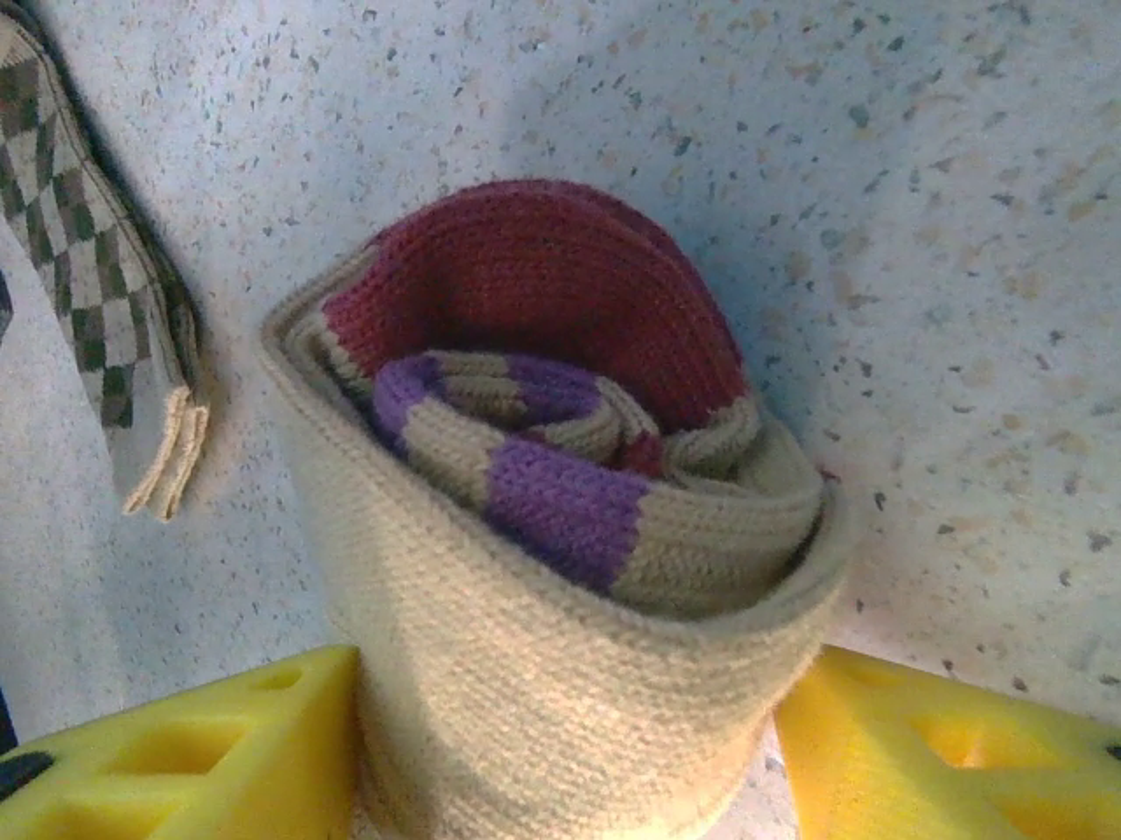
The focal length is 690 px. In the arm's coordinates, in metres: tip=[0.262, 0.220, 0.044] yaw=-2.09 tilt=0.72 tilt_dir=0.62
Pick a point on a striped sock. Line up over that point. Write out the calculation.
Striped sock: pixel (561, 527)
Spot straight below the gripper: (696, 596)
Error right in the picture ≈ 0.013 m (measured parallel to the ground, though from here the point appears left of the landing spot)
Error up in the picture ≈ 0.029 m
Picture right, in the arm's axes = (cos(yaw), sin(yaw)) = (cos(-2.09), sin(-2.09)) = (-0.496, -0.868)
Picture up, in the arm's axes = (-sin(yaw), cos(yaw)) = (0.868, -0.496)
Move = error right × picture right + error up × picture up = 0.013 × (-0.496, -0.868) + 0.029 × (0.868, -0.496) = (0.019, -0.026) m
New position = tip + move = (0.262, 0.220) + (0.019, -0.026) = (0.281, 0.194) m
Length of the move = √(0.019² + (-0.026)²) = 0.032 m
Already lined up (within 0.02 m)? 0.032 ≥ 0.02, so no
